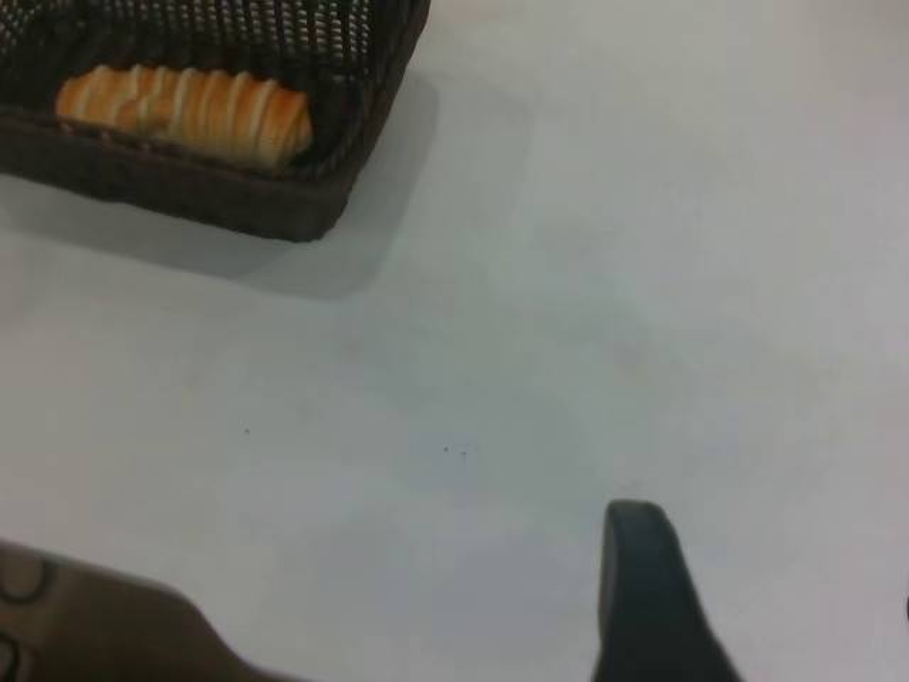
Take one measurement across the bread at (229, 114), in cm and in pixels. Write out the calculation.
Actual span ≈ 14.3 cm
Endpoints: (82, 76), (311, 136)
Span in pixels = sqrt((311 - 82)^2 + (136 - 76)^2) = 237 px
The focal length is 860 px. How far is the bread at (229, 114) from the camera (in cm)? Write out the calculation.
Depth = focal length * actual span / span in pixels = 860 * 14.3 / 237 = 51.9 cm
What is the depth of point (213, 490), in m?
0.450
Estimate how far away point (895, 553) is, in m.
0.441
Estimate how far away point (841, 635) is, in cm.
42.0
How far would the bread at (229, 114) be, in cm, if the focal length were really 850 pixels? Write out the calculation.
Depth = focal length * actual span / span in pixels = 850 * 14.3 / 237 = 51.3 cm
